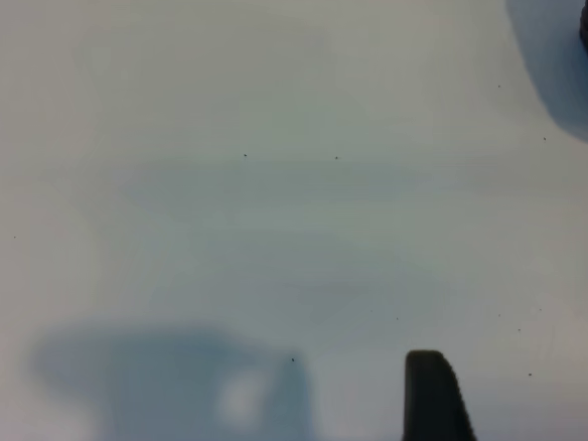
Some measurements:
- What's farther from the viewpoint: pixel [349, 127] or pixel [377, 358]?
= pixel [349, 127]
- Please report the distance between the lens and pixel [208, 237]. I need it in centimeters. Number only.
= 29.8
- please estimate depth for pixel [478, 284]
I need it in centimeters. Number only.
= 28.3
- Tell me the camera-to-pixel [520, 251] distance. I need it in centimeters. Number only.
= 29.2
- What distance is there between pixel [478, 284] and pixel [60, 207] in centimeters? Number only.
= 24.1
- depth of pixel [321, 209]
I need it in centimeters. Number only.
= 30.6
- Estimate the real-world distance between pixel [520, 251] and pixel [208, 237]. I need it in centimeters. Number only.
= 17.6
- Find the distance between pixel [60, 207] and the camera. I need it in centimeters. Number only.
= 30.9
